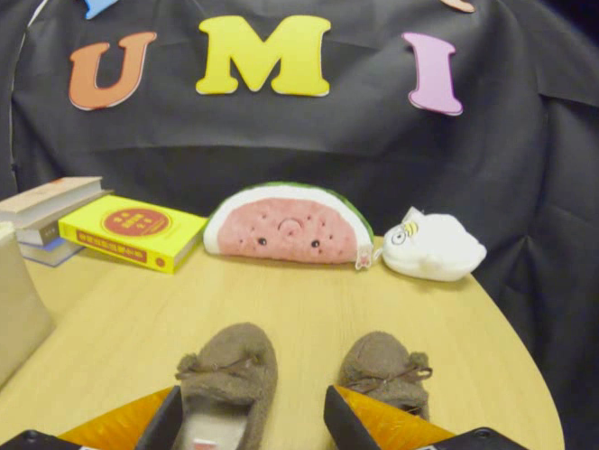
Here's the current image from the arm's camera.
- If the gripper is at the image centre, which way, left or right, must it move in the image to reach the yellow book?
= left
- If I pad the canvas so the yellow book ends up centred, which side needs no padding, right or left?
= right
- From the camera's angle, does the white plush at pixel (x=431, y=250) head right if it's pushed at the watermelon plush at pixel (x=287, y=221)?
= no
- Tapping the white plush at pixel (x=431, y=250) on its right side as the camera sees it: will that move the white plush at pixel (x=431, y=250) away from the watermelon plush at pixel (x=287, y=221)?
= no
